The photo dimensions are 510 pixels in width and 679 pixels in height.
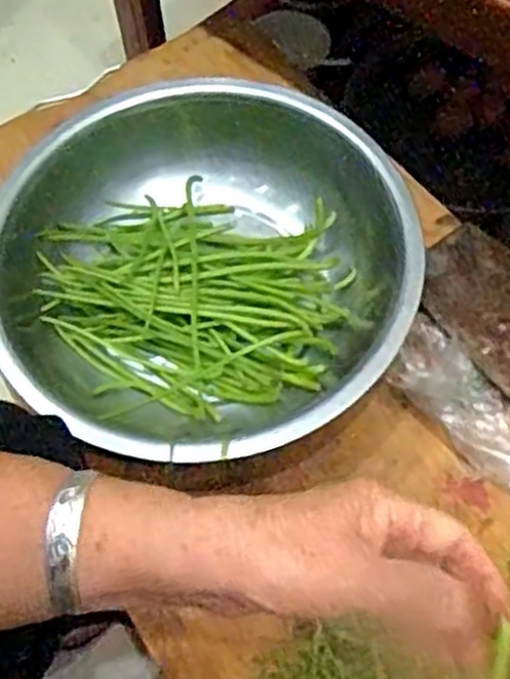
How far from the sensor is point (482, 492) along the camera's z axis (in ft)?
1.923

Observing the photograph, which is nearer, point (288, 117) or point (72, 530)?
point (72, 530)

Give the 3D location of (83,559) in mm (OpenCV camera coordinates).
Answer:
(-71, 89, 328)

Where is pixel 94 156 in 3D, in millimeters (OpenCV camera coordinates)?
(-143, -163, 662)

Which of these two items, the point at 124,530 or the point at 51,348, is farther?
the point at 51,348

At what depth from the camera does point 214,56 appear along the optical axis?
0.802 meters

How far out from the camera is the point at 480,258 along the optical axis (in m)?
0.664

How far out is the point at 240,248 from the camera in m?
0.657

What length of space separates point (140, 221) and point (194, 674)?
1.189 ft

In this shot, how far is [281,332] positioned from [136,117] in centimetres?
22.9

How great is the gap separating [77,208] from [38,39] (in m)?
0.621

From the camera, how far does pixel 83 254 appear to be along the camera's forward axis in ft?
2.136

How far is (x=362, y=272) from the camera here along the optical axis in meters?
0.639

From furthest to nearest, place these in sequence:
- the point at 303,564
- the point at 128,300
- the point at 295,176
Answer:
1. the point at 295,176
2. the point at 128,300
3. the point at 303,564

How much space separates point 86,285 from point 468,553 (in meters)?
0.386

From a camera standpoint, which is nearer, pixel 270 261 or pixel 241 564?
pixel 241 564

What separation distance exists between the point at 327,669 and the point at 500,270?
0.339 meters

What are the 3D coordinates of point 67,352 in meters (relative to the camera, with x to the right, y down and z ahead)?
(-0.152, 0.009, 0.621)

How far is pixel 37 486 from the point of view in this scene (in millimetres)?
347

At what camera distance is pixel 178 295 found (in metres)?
0.622

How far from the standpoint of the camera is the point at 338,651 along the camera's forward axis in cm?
52.6

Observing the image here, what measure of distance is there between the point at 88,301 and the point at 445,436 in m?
0.297

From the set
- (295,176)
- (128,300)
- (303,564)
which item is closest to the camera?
(303,564)
